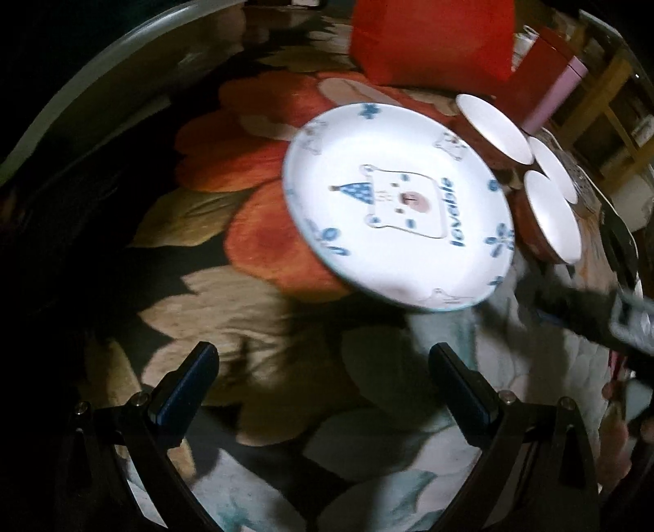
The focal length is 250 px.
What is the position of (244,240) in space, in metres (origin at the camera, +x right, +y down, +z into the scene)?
(-0.058, -0.023, 0.171)

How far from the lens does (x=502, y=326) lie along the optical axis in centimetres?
18.0

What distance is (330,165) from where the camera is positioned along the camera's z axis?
18.8 cm

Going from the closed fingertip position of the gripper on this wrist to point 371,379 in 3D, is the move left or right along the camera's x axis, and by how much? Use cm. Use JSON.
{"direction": "right", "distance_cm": 3.0}

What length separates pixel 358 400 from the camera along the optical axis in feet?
0.486

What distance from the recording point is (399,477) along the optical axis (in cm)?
13.1

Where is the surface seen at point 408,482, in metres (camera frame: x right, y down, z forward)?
(0.061, 0.154, 0.130)

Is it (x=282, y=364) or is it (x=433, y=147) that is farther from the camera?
(x=433, y=147)

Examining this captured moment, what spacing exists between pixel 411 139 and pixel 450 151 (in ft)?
0.131

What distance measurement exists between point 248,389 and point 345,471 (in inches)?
3.40

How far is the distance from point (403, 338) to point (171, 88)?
0.372 metres

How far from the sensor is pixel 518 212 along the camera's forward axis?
0.198 meters

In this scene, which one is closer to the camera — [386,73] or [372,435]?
[372,435]

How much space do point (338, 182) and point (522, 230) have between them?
0.191 m

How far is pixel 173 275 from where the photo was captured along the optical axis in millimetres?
156

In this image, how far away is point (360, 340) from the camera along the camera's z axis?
0.528ft

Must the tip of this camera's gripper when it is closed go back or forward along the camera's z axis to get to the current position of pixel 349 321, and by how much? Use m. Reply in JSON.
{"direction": "forward", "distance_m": 0.034}

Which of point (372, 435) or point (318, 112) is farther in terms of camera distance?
point (318, 112)

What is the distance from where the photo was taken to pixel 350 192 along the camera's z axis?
0.607 feet

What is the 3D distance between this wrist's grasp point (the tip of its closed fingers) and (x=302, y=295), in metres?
0.043

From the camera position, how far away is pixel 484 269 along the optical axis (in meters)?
0.166

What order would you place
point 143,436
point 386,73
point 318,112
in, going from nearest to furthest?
1. point 143,436
2. point 318,112
3. point 386,73

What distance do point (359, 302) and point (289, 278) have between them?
5.0cm

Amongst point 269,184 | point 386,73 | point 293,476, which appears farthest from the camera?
point 386,73

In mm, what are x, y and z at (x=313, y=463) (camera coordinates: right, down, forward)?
(-8, 124, 130)

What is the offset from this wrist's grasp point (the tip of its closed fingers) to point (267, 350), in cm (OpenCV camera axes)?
(-3.7, 1.4, 2.0)

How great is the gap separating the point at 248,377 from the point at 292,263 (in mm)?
81
